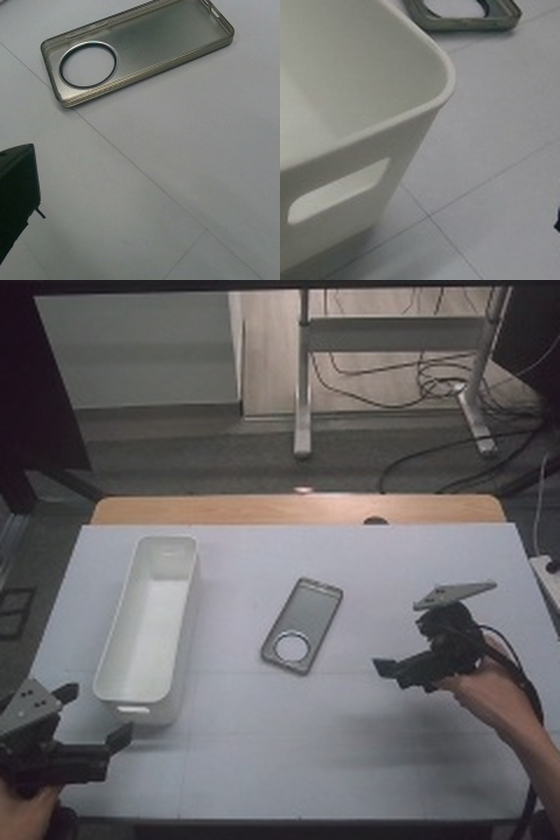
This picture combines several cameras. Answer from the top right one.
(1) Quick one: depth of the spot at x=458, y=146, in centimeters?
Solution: The spot at x=458, y=146 sits about 26.2 centimeters away.
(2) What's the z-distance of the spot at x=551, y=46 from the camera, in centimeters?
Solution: I'd say 35.0 centimeters.
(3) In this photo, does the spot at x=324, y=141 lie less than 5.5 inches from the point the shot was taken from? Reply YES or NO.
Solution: NO
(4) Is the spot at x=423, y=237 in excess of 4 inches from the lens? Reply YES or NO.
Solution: YES
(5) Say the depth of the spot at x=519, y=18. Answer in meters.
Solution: 0.355 meters from the camera.
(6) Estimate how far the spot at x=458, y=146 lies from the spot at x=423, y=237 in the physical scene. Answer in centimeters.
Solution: My estimate is 6.7 centimeters.
